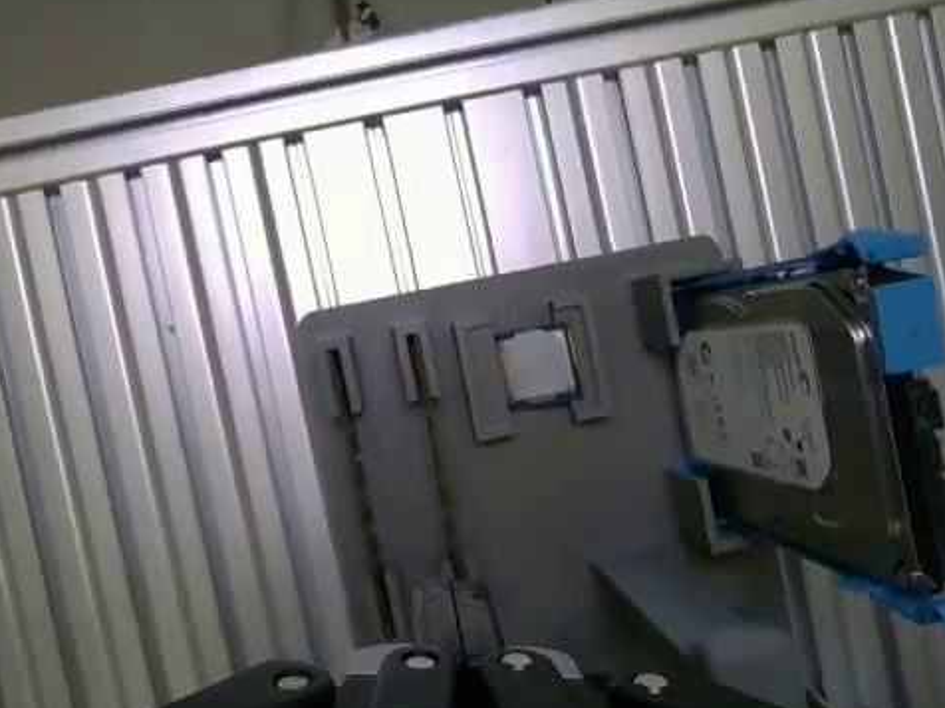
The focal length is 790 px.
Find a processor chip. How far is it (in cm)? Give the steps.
Location: (537, 367)
Opposite edges: (529, 329), (544, 403)
Size in the image = √((544 - 529)² + (403 - 329)²) = 76 px
Actual size ≈ 3.5 cm
Depth = focal length · actual size / size in the image = 790 · 3.5 / 76 = 36.4 cm
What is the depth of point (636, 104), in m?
0.380
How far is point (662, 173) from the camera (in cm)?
38.1
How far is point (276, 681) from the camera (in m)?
0.108
